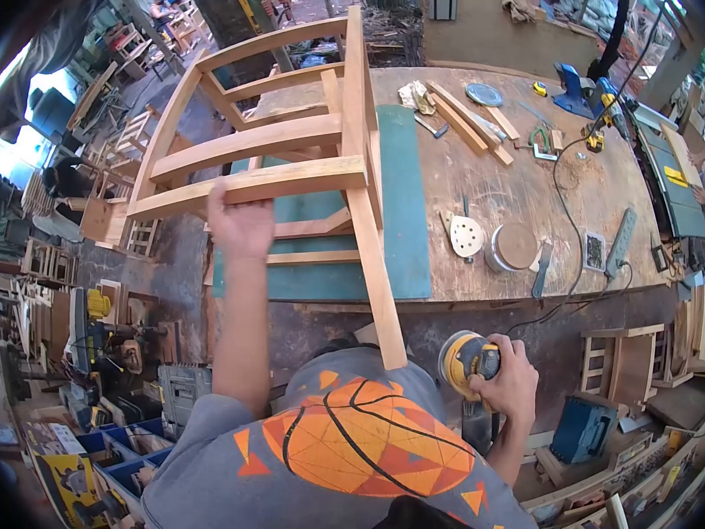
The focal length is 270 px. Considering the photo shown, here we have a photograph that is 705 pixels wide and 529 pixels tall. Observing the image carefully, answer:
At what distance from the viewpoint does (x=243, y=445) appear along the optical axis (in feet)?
0.608

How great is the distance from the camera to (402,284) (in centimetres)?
70.3

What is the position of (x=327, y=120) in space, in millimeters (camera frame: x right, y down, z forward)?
(-36, -201, 343)

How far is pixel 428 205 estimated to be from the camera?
782 mm

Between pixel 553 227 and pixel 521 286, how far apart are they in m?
0.240

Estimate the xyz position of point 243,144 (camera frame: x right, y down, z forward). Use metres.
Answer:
(-0.161, -0.174, 0.346)

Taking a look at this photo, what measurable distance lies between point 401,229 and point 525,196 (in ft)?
1.460

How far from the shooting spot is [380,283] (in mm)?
306

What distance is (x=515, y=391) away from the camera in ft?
1.023

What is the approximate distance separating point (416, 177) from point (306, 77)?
421 mm

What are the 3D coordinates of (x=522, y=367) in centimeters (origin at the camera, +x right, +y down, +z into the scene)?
(26.0, 16.1, 33.6)

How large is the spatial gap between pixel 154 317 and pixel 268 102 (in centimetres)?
206.7

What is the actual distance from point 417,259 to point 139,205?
65.7 centimetres

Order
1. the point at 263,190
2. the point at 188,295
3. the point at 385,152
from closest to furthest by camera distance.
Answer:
the point at 263,190 < the point at 385,152 < the point at 188,295

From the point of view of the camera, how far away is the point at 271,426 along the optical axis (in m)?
0.222

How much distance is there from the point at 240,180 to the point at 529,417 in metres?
0.531

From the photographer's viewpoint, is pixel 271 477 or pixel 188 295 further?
pixel 188 295

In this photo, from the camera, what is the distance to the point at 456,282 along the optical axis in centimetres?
72.6

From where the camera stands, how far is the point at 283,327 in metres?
1.770

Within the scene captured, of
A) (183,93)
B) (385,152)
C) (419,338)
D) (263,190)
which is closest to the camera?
(263,190)

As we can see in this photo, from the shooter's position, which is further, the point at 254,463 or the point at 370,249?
the point at 370,249

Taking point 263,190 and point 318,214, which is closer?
point 263,190

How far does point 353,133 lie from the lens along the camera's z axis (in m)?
0.310
